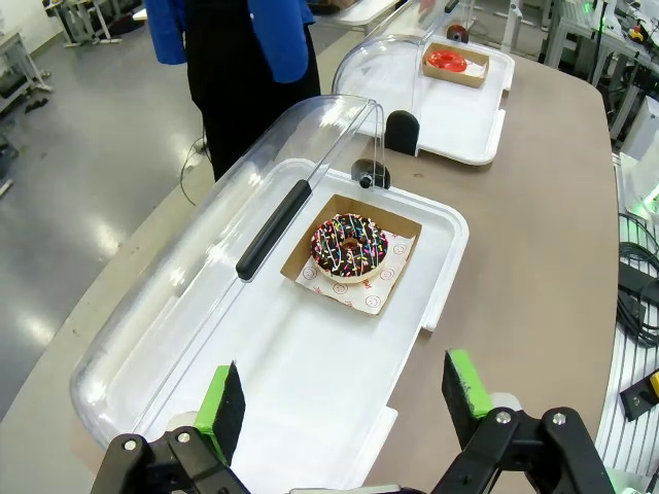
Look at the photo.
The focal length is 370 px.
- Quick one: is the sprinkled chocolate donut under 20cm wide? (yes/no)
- yes
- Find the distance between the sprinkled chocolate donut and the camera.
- 45cm
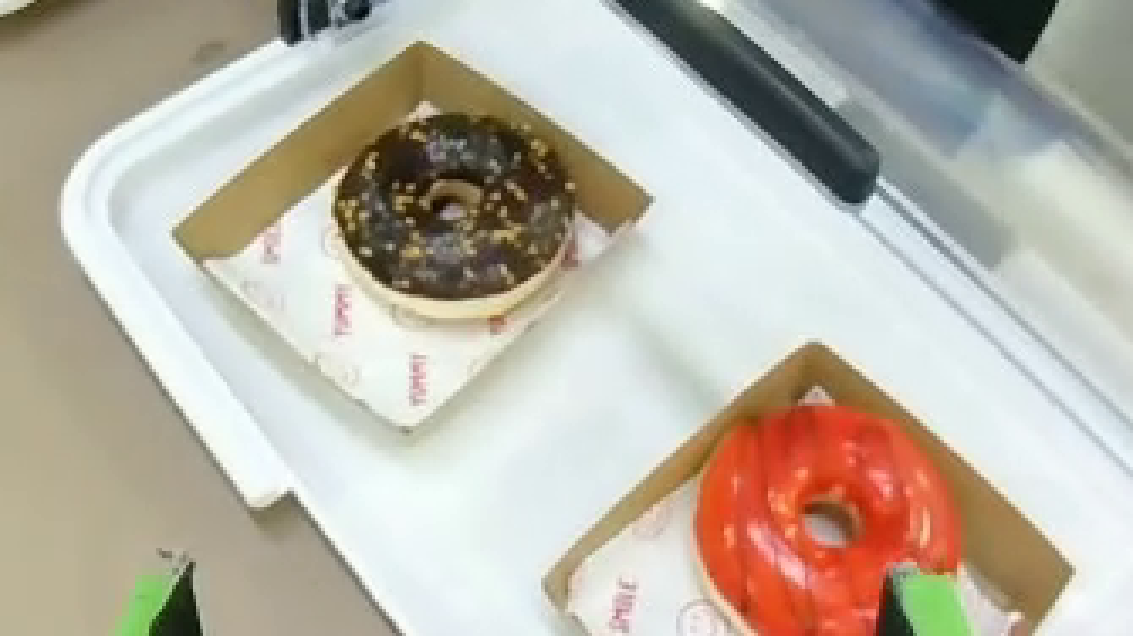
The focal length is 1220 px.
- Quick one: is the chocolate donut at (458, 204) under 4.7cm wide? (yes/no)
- no
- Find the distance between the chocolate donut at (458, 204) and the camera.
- 48cm
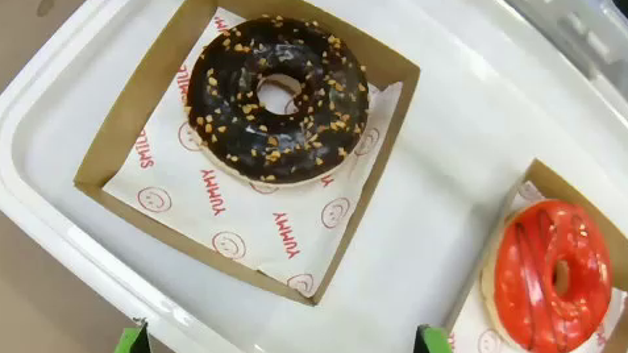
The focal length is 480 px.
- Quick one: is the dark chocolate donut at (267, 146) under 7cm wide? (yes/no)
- no
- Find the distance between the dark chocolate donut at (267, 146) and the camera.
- 22cm
